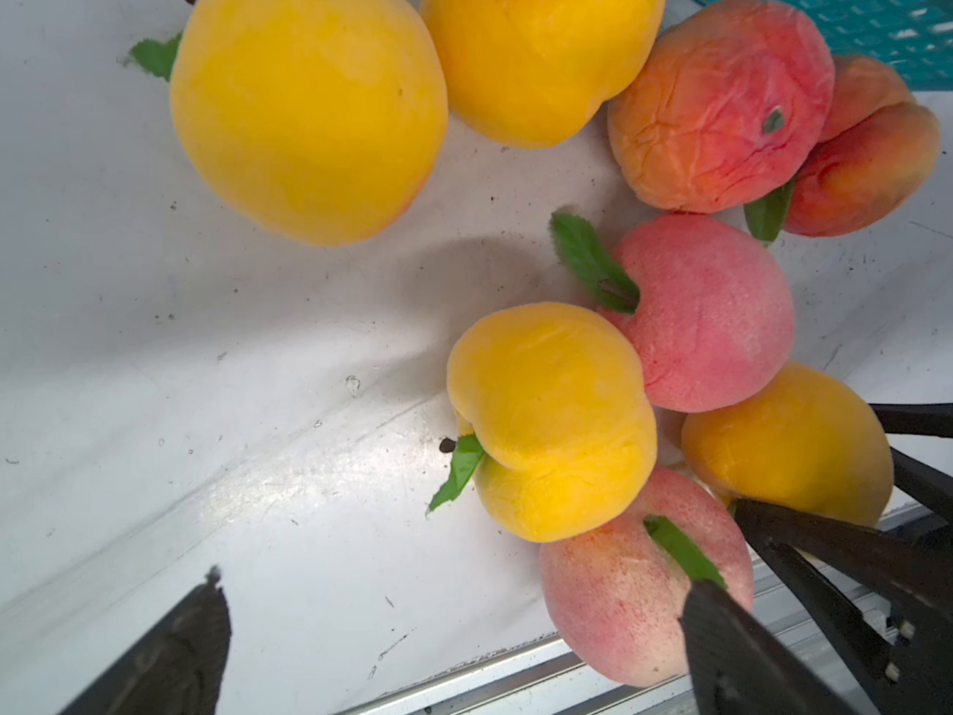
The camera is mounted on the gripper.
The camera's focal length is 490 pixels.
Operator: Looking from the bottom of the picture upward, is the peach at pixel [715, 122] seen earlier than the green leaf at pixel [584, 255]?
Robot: No
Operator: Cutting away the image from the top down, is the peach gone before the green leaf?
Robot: Yes
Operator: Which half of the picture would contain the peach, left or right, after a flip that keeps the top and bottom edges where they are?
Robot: Left
